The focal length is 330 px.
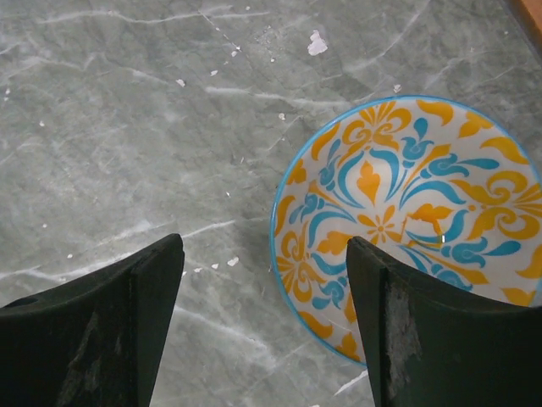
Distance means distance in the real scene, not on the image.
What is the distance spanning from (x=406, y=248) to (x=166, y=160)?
5.77 inches

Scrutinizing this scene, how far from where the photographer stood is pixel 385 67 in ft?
0.633

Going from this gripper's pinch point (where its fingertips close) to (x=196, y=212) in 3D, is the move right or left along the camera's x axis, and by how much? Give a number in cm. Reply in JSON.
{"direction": "left", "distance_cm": 4.4}

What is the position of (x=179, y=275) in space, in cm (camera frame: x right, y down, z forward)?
(-4.2, 3.2, 14.3)

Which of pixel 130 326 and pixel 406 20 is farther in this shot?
pixel 406 20

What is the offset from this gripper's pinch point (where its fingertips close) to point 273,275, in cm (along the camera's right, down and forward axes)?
(0.1, 2.7, 4.7)

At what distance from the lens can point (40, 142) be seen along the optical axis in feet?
0.629

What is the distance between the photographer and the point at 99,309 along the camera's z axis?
0.252 ft

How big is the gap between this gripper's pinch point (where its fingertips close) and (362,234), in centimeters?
6.4

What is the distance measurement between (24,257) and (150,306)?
5.38 inches

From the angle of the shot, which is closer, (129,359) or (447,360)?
(447,360)

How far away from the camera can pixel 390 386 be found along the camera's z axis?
94 millimetres

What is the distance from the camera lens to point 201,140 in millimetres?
193

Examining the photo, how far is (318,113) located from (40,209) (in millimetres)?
172

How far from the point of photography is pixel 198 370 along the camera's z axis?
0.198 metres

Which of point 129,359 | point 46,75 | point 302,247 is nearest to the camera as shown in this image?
point 129,359

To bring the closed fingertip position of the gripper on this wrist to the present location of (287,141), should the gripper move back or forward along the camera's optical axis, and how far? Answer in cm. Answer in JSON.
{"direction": "forward", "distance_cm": 4.4}

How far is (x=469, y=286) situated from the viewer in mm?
165

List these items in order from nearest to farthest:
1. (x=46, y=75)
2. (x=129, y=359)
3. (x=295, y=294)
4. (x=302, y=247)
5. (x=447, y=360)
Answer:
1. (x=447, y=360)
2. (x=129, y=359)
3. (x=295, y=294)
4. (x=302, y=247)
5. (x=46, y=75)

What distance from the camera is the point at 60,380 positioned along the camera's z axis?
0.064 meters

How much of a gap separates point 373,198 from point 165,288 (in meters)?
0.119

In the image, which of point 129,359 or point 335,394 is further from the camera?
point 335,394

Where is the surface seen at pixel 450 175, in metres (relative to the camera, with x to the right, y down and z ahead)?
(0.090, -0.013, 0.172)

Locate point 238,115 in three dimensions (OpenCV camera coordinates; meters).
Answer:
(-0.023, -0.049, 0.193)

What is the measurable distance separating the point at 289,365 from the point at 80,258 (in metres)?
0.139

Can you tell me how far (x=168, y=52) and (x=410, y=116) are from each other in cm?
13.8

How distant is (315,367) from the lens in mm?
199
